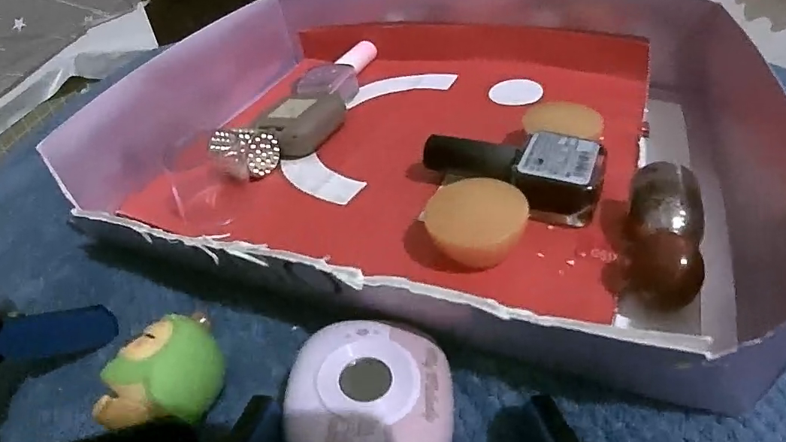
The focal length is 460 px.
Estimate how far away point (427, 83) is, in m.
0.274
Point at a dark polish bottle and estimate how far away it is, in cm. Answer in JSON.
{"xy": [534, 162], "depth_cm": 16.6}
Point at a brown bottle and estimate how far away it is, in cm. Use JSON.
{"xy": [662, 230], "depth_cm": 13.7}
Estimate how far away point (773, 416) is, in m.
0.105
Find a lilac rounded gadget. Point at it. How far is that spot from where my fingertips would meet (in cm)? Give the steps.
Where the fingertips would meet: pixel (402, 412), depth: about 12.9 cm
Lilac rounded gadget: pixel (369, 418), depth: about 10.7 cm
Ahead = object depth - fingertip depth = 10.7 - 12.9 = -2.2 cm
Right of the fingertips: about -0.8 cm
Down from the fingertips: about -0.5 cm
Distance = sqrt(ahead^2 + right^2 + down^2) = sqrt((-2.2)^2 + (-0.8)^2 + (-0.5)^2) = 2.4 cm
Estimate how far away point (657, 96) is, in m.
0.234
